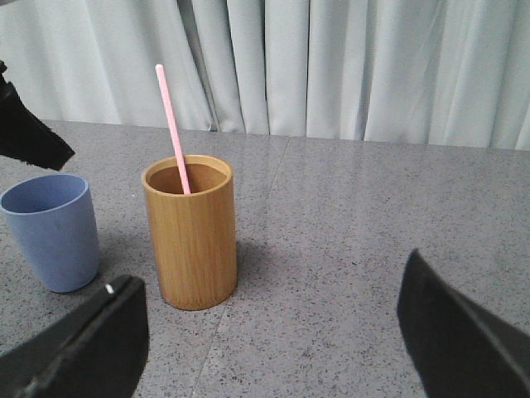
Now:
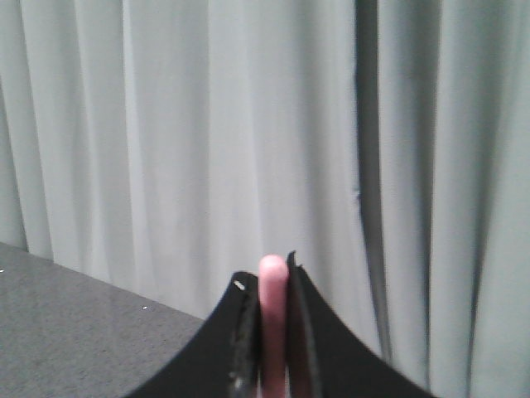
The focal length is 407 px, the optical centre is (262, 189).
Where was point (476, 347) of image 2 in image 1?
[269, 71]
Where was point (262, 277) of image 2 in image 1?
moved
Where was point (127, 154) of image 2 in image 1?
out of view
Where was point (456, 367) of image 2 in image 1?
[259, 91]
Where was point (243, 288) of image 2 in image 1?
on the gripper
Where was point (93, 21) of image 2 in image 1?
out of view
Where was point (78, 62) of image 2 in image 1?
out of view
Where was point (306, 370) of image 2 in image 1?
on the gripper
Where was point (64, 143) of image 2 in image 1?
out of view
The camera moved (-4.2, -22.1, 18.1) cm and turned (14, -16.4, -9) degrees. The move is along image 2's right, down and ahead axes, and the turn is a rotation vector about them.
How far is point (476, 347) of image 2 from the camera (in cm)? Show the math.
In image 1: (269, 71)
Lens distortion: small
Without the rotation = (269, 71) rotated by (-14, 16.4, 9) degrees = (398, 182)
Parallax in y = 182 - 347 = -165 px
Pixels from centre = 182 - 189 = -7 px
Depth = (focal length × move down - pixels from centre × move ahead) / parallax = (407 × (-22.1) - (-7) × 18.1) / (-165) = (-8994.7 - (-126.7)) / (-165) = -8868 / (-165) = 53.7 cm
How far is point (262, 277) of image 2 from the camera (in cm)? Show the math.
In image 1: it moved, so can't triangulate
Depth ≈ 10.1 cm
